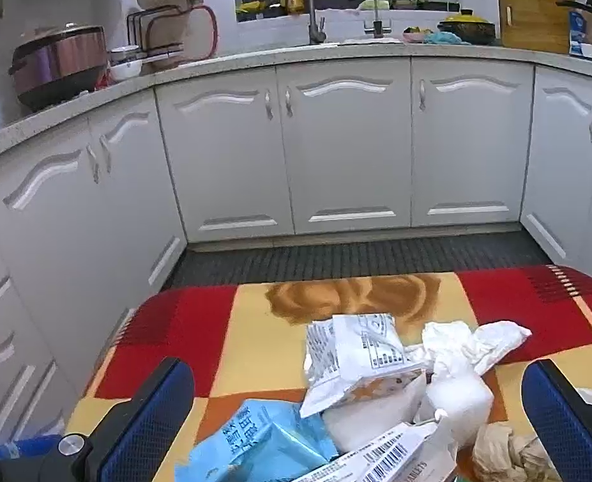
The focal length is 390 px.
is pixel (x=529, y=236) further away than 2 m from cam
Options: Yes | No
No
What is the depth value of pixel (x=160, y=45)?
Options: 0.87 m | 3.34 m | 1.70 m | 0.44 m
1.70 m
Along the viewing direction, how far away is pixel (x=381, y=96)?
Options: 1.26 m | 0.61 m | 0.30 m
1.26 m
